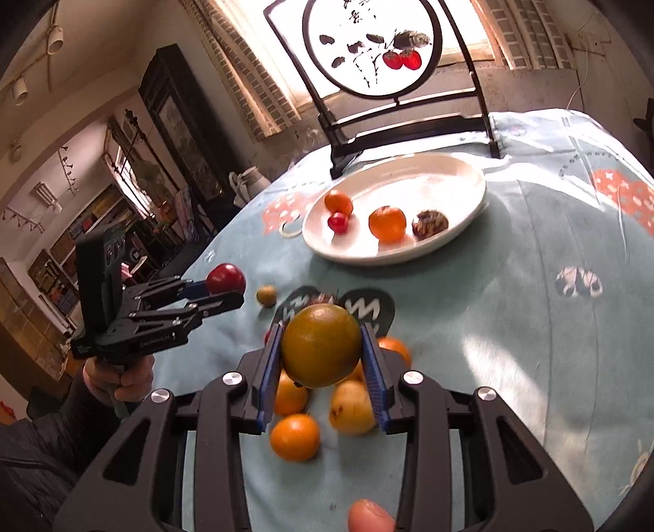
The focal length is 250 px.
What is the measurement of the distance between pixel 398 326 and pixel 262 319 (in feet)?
0.558

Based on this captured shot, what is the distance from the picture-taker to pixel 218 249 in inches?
20.31

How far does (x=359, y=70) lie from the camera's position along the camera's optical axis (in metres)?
0.395

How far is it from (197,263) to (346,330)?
0.516m

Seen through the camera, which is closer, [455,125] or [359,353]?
[359,353]

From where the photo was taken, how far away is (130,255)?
328.8 centimetres

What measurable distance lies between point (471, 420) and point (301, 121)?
142.9cm

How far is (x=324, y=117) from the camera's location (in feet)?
1.623

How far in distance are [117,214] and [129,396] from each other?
464.6 centimetres

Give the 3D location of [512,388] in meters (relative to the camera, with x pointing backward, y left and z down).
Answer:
(-0.116, -0.124, 0.080)

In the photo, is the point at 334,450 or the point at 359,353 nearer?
the point at 359,353

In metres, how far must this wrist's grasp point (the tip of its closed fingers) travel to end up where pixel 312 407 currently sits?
0.099

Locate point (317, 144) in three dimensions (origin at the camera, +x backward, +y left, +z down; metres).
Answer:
(-1.152, 0.032, -0.610)

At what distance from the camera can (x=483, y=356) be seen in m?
0.146

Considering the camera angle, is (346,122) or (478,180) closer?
(478,180)

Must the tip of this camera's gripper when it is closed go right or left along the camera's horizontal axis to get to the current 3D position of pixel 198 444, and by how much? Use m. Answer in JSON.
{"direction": "left", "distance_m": 0.032}

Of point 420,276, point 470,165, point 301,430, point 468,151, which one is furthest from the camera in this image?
point 468,151

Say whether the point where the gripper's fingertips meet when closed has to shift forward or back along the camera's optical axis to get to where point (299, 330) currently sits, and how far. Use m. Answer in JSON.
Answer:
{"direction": "back", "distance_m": 0.024}

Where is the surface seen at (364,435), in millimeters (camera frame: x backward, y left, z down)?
(-149, -29, 120)

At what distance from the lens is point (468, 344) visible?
15.9 cm

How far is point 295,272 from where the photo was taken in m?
0.338

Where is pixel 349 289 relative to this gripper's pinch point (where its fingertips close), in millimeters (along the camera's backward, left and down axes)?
(-137, -26, -13)

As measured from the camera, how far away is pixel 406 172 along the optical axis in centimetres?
38.3

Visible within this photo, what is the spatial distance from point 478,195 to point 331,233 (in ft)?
0.664

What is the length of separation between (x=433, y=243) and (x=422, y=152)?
33.4 centimetres

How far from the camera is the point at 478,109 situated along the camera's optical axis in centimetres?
74.1

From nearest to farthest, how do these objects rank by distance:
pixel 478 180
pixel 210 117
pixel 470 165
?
pixel 478 180 → pixel 470 165 → pixel 210 117
